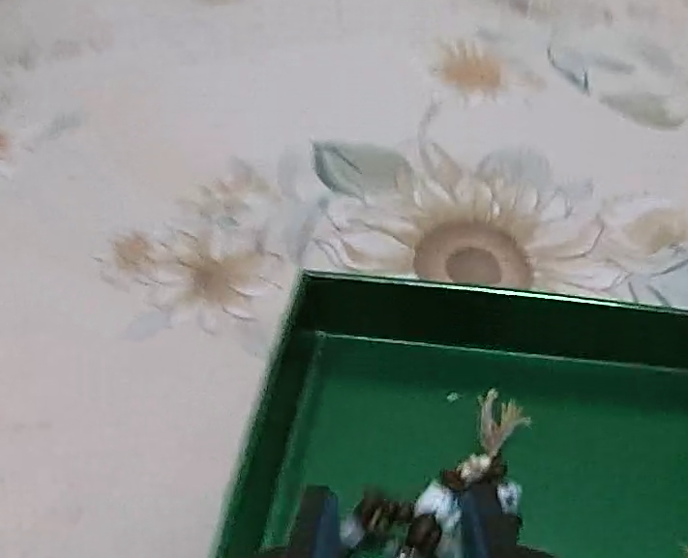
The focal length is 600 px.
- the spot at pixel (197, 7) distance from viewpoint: 54.7 cm
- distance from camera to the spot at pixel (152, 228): 29.2 cm
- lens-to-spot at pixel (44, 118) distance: 40.2 cm
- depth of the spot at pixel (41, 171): 34.6 cm
